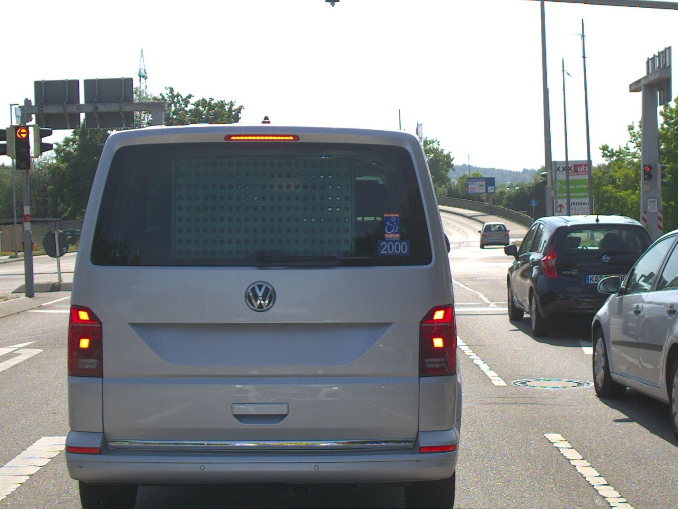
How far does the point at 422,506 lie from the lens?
6.57m

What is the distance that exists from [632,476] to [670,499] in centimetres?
71

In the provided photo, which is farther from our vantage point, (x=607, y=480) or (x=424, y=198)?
(x=607, y=480)

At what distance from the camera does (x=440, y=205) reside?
661 cm

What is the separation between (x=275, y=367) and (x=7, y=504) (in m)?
2.18

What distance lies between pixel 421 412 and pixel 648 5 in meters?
22.1

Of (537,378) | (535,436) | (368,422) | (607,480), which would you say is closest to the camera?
(368,422)

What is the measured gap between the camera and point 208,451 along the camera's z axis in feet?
20.9

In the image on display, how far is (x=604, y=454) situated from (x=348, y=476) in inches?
130

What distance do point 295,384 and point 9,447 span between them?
396 cm

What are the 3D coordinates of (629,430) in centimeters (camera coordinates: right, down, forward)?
(208, 125, 1036)

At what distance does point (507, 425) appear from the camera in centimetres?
1064

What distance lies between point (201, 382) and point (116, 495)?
84 centimetres

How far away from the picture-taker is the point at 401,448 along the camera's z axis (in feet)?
21.3

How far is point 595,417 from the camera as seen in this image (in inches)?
436

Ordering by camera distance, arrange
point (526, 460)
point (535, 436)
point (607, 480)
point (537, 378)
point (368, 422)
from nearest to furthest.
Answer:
point (368, 422), point (607, 480), point (526, 460), point (535, 436), point (537, 378)

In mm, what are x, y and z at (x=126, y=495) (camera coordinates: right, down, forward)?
(-994, 1121, 6831)

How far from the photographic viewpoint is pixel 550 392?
12588mm

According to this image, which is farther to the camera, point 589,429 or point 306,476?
point 589,429

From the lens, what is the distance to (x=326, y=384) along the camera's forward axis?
253 inches

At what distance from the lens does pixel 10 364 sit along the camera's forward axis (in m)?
15.1

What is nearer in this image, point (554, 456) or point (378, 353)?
point (378, 353)

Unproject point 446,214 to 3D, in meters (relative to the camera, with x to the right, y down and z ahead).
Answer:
(0.49, -0.18, 6.65)
